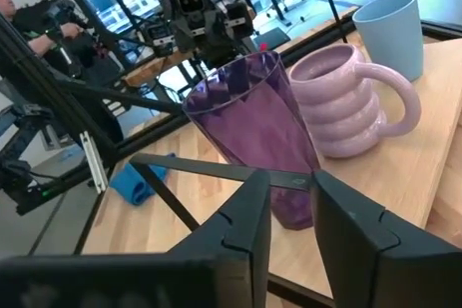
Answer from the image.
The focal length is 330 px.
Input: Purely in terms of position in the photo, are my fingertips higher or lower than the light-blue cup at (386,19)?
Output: The fingertips are lower in the photo.
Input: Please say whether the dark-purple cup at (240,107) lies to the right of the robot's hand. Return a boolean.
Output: False
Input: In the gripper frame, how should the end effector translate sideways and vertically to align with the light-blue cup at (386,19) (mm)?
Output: It's 127 mm right and 40 mm up.
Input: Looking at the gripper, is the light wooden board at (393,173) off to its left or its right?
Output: My answer: right.
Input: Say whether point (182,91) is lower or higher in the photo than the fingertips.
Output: Point (182,91) is higher in the photo.
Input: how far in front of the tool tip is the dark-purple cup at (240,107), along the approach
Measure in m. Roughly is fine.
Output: Something like 0.11 m.
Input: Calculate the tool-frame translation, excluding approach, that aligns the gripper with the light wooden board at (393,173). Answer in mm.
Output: Move 112 mm right and 98 mm down.
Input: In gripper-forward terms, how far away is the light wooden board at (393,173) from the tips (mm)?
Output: 185 mm more.
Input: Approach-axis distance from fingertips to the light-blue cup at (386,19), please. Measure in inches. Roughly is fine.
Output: 12 in in the pointing direction.
